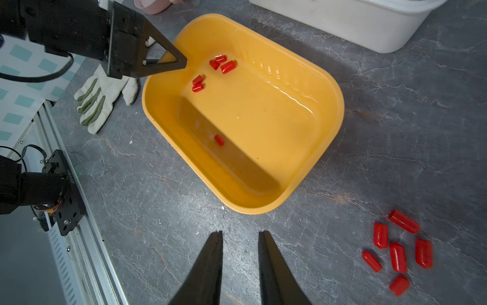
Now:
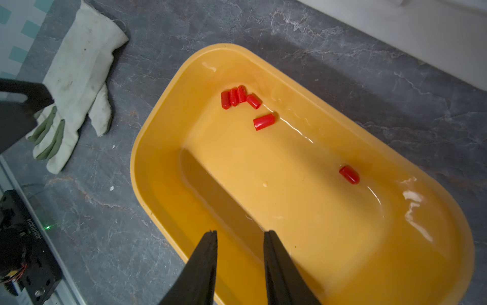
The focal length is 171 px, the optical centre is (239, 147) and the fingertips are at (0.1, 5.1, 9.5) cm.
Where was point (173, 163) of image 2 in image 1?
[174, 104]
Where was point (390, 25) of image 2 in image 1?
[315, 15]
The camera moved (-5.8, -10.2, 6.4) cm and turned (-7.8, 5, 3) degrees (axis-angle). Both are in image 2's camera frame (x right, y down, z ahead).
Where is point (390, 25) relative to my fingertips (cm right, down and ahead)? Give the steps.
Match in image 1: (315, 15)
Lens distortion: small
With the camera's turn undone = (315, 15) rotated by (7.8, -5, -3) degrees = (298, -25)
Parallax in x = 298 − 390 = -92 px
Pixels from centre = 298 − 239 = 59 px
Depth = (focal length × move right − pixels from centre × move ahead) / parallax = (171 × (-5.8) − 59 × 6.4) / (-92) = (-991.8 − 377.6) / (-92) = -1369.4 / (-92) = 14.9 cm
Right of the camera ≈ 13.2 cm
Down from the camera ≈ -10.0 cm
Offset = (right, down, depth) − fingertips = (13.2, -10.0, 14.9) − (0.1, 5.1, 9.5) = (13.1, -15.1, 5.4) cm
Would the fingertips close on that exact spot? no
